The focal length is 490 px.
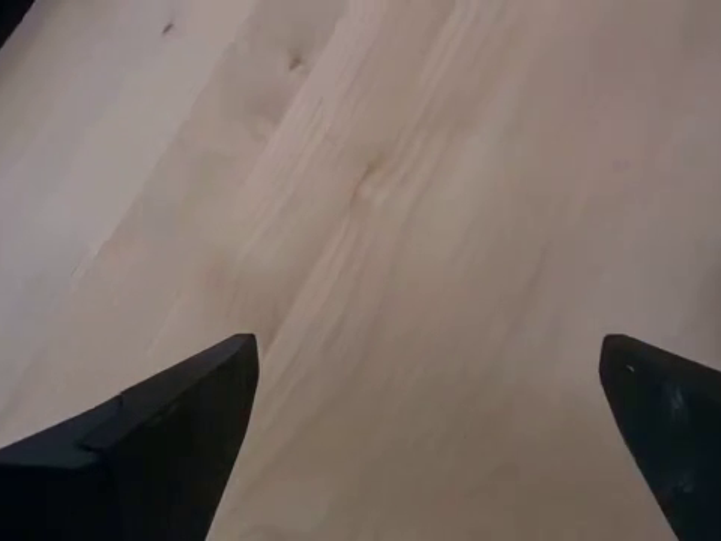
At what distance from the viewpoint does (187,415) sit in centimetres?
7.8

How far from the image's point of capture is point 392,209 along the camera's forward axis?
0.168 metres

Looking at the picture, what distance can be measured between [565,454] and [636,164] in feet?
0.304

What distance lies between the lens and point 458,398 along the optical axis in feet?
0.470

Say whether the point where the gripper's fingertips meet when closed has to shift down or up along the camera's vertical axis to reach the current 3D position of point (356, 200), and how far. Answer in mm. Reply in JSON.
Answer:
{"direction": "up", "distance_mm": 45}

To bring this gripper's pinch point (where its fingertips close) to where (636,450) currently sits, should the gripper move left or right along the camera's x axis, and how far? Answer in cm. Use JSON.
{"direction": "right", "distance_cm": 3.8}

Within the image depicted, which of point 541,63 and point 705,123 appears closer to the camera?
point 705,123

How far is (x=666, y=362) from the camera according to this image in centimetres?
8.6

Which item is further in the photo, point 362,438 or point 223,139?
point 223,139

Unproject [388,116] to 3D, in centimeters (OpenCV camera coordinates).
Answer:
(1.0, -5.7, 17.9)

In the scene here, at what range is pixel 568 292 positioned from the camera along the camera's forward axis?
0.144 metres

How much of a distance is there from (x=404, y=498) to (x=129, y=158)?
0.169m

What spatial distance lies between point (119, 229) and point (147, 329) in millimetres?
45

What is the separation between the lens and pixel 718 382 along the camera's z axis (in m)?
0.076

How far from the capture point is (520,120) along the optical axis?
0.165m

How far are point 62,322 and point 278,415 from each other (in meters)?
0.097

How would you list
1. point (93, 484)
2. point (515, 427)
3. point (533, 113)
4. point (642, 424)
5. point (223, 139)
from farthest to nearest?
1. point (223, 139)
2. point (533, 113)
3. point (515, 427)
4. point (642, 424)
5. point (93, 484)

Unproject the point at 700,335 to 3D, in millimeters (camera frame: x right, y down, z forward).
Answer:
(96, 18, 131)

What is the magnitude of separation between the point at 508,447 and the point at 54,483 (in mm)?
115

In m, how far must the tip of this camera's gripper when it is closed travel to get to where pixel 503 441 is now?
0.047

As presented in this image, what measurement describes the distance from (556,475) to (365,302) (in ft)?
0.248

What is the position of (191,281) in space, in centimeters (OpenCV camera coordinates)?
(-6.1, 0.4, 18.0)

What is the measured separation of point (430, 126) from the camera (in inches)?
6.82

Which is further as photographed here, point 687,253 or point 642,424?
point 687,253

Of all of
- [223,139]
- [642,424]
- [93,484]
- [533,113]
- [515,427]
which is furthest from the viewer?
[223,139]

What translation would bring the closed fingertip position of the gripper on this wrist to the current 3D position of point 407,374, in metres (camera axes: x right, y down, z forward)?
(-0.001, 0.012, 0.040)

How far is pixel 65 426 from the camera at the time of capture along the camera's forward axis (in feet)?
0.223
